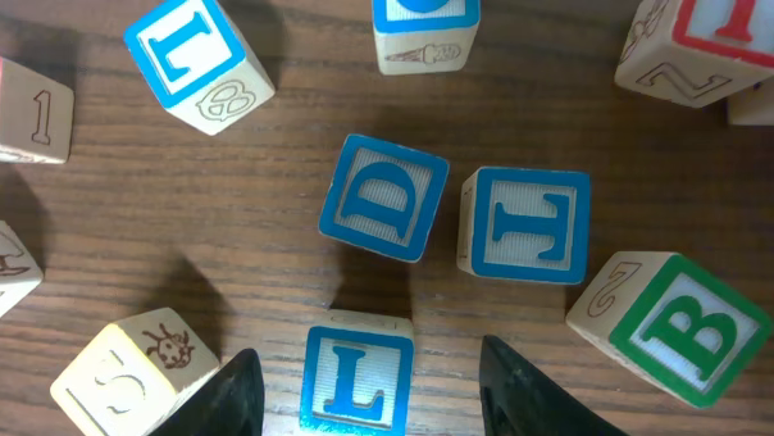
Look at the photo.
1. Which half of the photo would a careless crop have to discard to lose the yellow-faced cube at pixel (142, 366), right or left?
left
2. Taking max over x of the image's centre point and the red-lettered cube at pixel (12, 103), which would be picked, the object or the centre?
the centre
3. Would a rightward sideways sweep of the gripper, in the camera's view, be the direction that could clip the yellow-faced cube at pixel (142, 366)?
no
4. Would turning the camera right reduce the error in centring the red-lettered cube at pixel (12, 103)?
no
